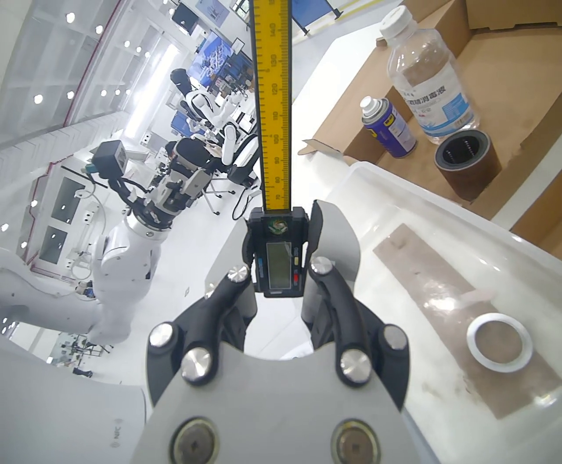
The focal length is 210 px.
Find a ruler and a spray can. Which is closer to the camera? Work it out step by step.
Ruler: at (270, 16), depth ≈ 7.3 cm
Spray can: at (381, 118), depth ≈ 28.4 cm
Compare the depths: 7.3 < 28.4
Answer: ruler
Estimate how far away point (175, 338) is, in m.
0.066
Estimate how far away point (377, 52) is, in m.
0.507
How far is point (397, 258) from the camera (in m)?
0.284
